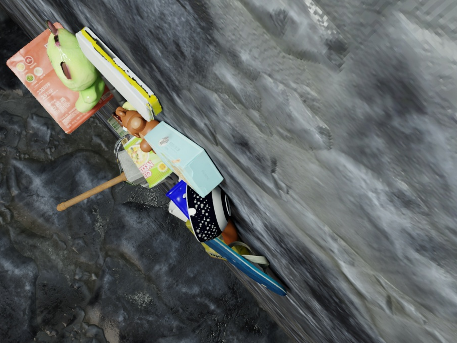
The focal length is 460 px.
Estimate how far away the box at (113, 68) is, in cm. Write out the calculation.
Edges: (77, 32), (157, 114)
Real size ~ 19.9 cm
Size in the image = sqrt((157 - 77)**2 + (114 - 32)**2) = 115 px
Depth = focal length * real size / size in the image = 460 * 19.9 / 115 = 79.6 cm
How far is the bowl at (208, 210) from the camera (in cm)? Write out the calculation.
Edges: (216, 187), (215, 237)
Real size ~ 9.7 cm
Size in the image = sqrt((216 - 215)**2 + (237 - 187)**2) = 50 px
Depth = focal length * real size / size in the image = 460 * 9.7 / 50 = 89.2 cm
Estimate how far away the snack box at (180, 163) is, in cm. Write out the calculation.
Edges: (154, 127), (215, 187)
Real size ~ 15.2 cm
Size in the image = sqrt((215 - 154)**2 + (187 - 127)**2) = 86 px
Depth = focal length * real size / size in the image = 460 * 15.2 / 86 = 81.3 cm
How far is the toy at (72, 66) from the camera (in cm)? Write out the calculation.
Edges: (47, 20), (95, 105)
Real size ~ 21.6 cm
Size in the image = sqrt((95 - 47)**2 + (105 - 20)**2) = 98 px
Depth = focal length * real size / size in the image = 460 * 21.6 / 98 = 101.4 cm
